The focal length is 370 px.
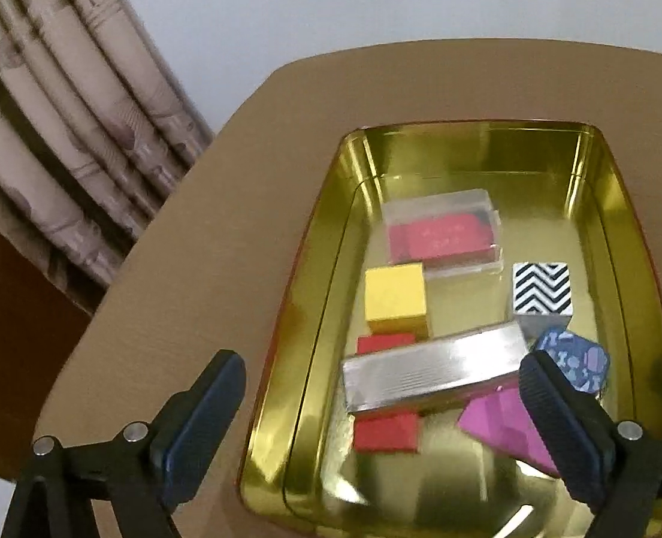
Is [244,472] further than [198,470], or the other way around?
[244,472]

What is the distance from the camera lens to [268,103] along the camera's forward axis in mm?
446

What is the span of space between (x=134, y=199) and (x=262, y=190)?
488 mm

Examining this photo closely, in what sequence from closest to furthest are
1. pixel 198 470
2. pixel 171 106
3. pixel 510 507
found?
1. pixel 198 470
2. pixel 510 507
3. pixel 171 106

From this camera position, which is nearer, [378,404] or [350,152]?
[378,404]

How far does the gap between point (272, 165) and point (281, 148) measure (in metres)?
0.03

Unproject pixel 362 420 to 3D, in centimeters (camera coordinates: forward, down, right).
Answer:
(15.8, 6.9, 1.3)

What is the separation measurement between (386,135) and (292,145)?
0.502 feet

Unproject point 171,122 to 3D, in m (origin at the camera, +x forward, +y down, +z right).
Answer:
(0.658, -0.288, -0.332)

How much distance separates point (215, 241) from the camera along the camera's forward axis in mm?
312

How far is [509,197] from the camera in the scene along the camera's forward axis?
22.3cm

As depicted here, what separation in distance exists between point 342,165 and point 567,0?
1.338 ft

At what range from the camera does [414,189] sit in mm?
254

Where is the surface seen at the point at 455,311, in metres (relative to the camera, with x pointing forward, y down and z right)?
(0.193, 0.024, 0.068)

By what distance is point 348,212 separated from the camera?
239mm

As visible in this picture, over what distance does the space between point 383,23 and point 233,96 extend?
0.33m

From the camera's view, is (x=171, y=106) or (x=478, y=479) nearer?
(x=478, y=479)

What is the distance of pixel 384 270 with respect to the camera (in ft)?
0.60

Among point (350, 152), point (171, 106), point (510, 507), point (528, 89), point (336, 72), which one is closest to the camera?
point (510, 507)

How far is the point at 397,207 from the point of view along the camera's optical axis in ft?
0.75

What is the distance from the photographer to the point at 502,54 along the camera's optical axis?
361 millimetres

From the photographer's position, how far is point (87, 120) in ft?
1.78

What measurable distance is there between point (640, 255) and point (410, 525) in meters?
0.17
